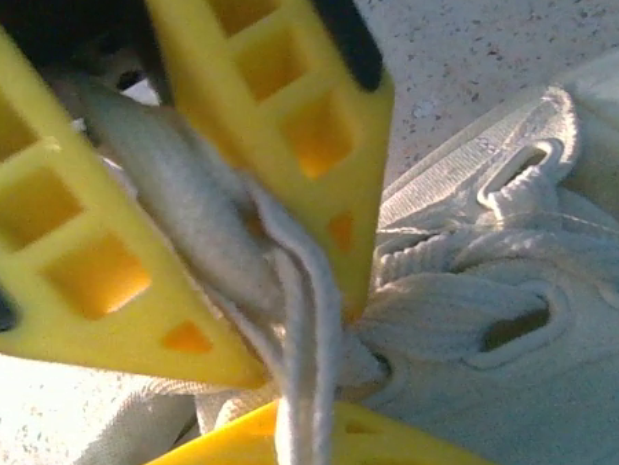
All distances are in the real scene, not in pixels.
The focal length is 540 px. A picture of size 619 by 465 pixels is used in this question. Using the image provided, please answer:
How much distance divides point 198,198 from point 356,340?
0.132 feet

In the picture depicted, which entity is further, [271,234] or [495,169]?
[495,169]

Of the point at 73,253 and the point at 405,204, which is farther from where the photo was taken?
the point at 405,204

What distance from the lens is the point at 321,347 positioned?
7.5 cm

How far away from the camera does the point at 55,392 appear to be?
25.2 centimetres

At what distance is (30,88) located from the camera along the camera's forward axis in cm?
6.8

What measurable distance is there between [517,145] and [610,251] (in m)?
0.040

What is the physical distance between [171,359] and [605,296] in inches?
3.23

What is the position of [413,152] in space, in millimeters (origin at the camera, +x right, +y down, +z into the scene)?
(39, -30, 202)

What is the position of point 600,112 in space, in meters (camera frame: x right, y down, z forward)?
(0.067, -0.028, 0.124)

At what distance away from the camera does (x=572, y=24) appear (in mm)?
188

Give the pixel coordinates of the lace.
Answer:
[304, 417]

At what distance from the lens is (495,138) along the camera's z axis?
0.460ft

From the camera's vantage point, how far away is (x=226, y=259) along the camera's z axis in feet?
0.252

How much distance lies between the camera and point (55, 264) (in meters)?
0.069

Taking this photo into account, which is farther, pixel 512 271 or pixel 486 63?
pixel 486 63

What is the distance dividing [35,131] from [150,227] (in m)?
0.019

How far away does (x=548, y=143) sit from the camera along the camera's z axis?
12.7 centimetres
